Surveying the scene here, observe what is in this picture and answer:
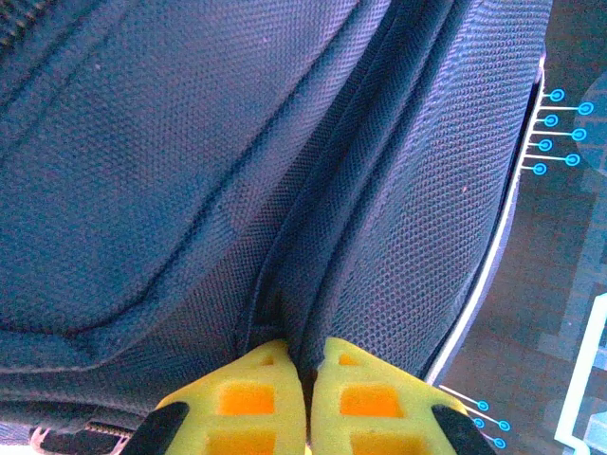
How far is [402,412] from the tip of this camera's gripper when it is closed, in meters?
0.035

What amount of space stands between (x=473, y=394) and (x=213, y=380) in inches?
29.35

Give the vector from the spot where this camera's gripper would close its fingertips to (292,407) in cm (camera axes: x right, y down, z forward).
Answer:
(-0.3, -0.4, -3.2)

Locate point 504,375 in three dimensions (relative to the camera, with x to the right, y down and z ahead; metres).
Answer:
(0.351, 0.261, 0.639)

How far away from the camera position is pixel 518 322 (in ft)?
2.020

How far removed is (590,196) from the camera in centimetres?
53.7

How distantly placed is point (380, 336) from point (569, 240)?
23.95 inches

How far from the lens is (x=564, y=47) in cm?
53.6

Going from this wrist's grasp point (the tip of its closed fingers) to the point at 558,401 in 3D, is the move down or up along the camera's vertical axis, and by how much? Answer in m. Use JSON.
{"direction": "down", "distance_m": 0.249}

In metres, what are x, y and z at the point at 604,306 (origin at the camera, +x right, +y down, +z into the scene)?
(0.447, 0.118, 0.541)

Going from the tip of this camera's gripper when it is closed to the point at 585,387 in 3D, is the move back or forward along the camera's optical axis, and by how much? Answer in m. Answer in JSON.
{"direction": "forward", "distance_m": 0.473}

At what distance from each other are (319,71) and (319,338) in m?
0.058

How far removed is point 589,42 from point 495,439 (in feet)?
2.176

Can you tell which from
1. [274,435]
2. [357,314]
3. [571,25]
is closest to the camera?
[274,435]

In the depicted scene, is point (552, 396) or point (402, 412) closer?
point (402, 412)

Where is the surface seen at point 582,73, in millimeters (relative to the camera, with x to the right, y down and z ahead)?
(403, -222, 527)

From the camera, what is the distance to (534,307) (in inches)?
23.56

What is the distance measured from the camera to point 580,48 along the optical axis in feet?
1.723

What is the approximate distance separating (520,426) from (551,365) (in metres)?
0.130

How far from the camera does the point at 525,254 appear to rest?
598 millimetres

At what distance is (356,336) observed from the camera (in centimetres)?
8.8

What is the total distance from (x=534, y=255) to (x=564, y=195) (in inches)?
4.05

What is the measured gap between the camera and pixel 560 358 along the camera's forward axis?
1.915 feet

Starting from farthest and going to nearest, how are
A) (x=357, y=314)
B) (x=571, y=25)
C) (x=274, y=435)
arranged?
1. (x=571, y=25)
2. (x=357, y=314)
3. (x=274, y=435)

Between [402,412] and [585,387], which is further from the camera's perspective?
[585,387]

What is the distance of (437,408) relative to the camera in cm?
6.1
